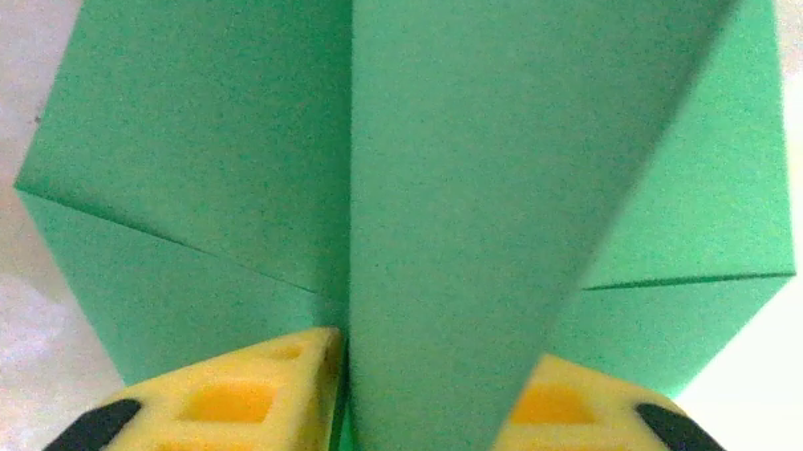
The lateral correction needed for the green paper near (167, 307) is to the left.
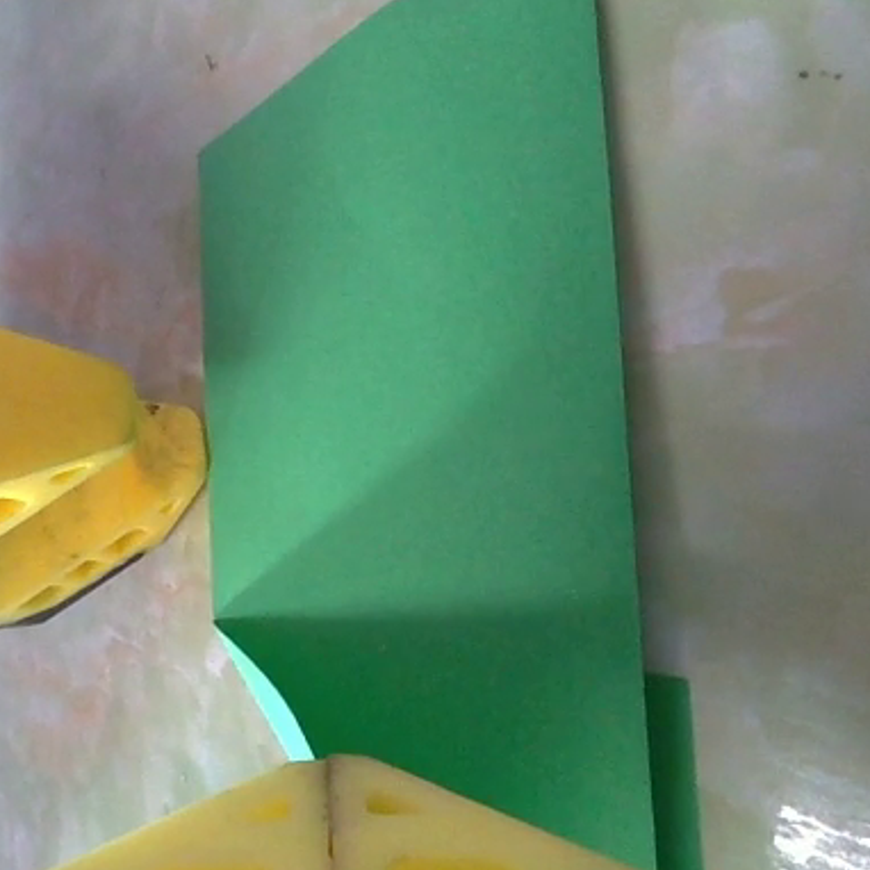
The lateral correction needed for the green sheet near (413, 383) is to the right.
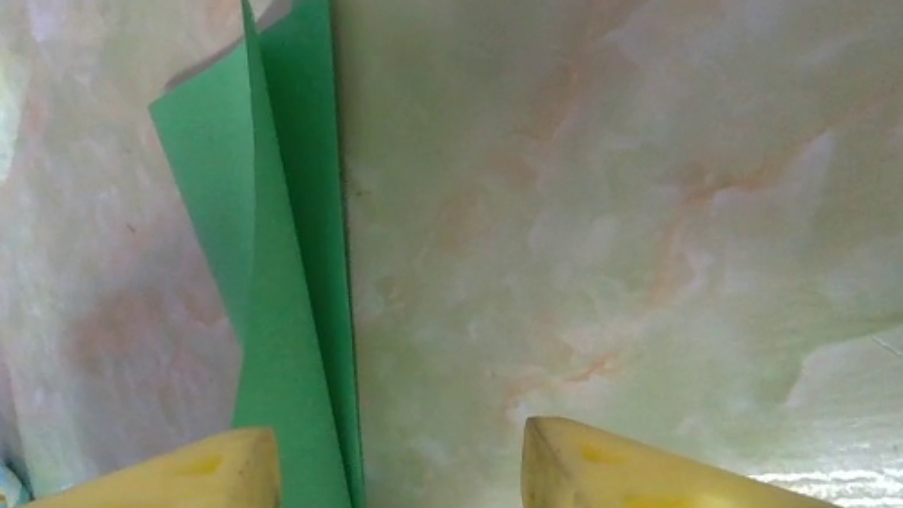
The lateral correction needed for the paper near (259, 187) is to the left.
